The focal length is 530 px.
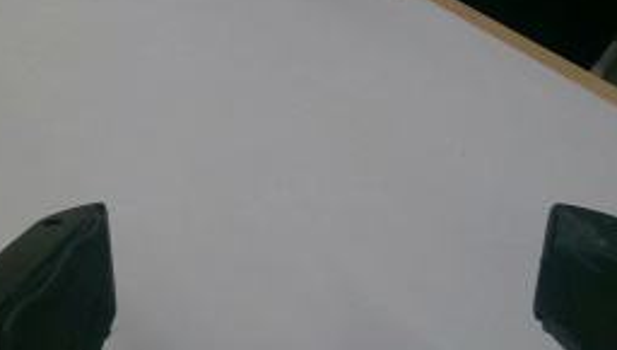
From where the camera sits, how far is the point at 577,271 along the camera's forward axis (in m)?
0.084

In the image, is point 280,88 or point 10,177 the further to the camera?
point 280,88

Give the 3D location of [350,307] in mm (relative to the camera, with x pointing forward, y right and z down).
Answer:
(174, 14, 44)

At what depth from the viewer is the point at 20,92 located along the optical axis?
20.8 centimetres

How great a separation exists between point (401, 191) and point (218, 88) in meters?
0.099

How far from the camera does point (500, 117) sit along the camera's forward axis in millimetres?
308

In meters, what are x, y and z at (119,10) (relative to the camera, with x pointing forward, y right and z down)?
(0.281, -0.102, -0.088)

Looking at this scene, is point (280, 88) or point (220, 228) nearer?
point (220, 228)

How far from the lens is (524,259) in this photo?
218 mm

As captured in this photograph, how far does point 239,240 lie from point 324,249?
0.102 ft

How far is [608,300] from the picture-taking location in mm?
78

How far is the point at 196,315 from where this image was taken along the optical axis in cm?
15.5

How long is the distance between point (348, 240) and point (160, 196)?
7.1 centimetres

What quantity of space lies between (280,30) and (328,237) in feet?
0.538

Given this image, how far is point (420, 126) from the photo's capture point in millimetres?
276

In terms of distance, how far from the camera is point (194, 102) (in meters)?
0.236

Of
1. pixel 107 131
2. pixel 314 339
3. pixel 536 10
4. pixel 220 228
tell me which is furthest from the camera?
pixel 536 10

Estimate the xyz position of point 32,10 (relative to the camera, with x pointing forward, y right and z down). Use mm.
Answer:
(257, -138, -82)

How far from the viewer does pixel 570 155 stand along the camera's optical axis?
0.296 m

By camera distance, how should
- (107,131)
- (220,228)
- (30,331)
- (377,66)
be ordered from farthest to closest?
(377,66) > (107,131) > (220,228) > (30,331)

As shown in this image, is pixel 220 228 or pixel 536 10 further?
pixel 536 10

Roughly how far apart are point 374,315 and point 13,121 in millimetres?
152

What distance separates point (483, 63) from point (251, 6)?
158 millimetres
